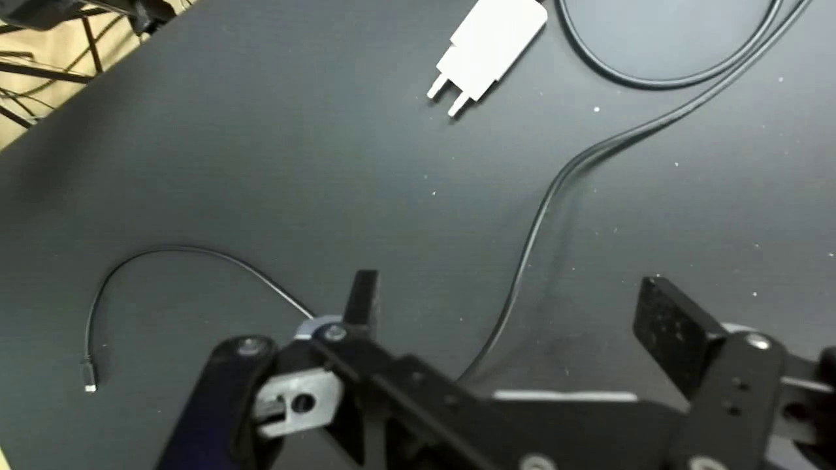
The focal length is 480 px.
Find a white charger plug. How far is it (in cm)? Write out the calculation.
Position in the image: (494, 33)
Opposite edges: (456, 29), (507, 69)
Apparent span = √((507 − 456)² + (69 − 29)²) = 65 px
Physical span ≈ 4.3 cm
Distance from the camera = focal length × physical span / apparent span = 480 × 4.3 / 65 = 31.8 cm
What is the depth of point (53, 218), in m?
0.46
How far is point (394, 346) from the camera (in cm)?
37.7
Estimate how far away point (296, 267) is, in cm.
38.9
